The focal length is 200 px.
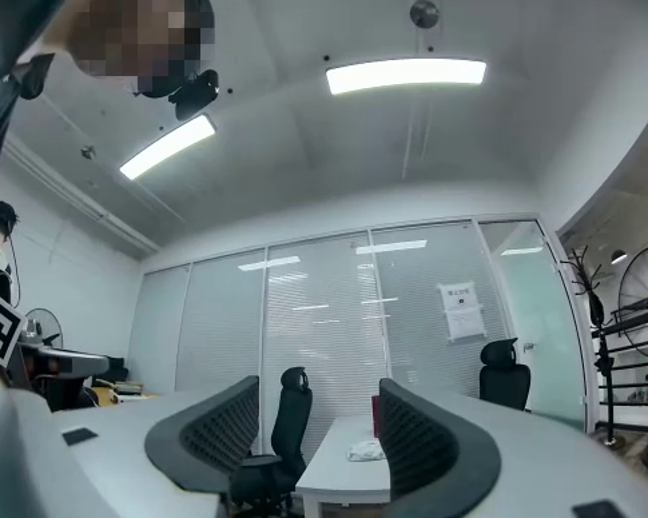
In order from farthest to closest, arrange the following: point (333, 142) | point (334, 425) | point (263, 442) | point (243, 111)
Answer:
point (333, 142) → point (243, 111) → point (263, 442) → point (334, 425)

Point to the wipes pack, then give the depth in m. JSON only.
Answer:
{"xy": [365, 450], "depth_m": 0.593}

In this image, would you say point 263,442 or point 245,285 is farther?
point 245,285

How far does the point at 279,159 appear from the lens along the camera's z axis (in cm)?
251.8

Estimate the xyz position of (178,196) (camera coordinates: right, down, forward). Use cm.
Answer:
(-228.2, -103.6, 277.9)

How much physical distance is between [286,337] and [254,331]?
32.7cm

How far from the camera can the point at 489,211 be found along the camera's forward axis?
5.961ft

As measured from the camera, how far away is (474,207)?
187.2cm

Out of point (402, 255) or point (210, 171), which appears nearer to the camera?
point (402, 255)

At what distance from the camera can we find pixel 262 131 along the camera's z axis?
220.6 cm

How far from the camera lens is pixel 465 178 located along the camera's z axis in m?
2.056

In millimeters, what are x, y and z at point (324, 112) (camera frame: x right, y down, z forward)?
(5, -1660, 2080)

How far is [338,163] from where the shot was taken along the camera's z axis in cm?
250.0

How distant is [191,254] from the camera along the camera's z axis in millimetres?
2362

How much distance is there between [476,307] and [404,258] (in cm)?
75.6

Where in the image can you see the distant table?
(338, 479)

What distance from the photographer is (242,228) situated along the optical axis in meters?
2.340

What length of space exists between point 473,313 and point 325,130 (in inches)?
96.40

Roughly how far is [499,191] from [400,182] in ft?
3.895
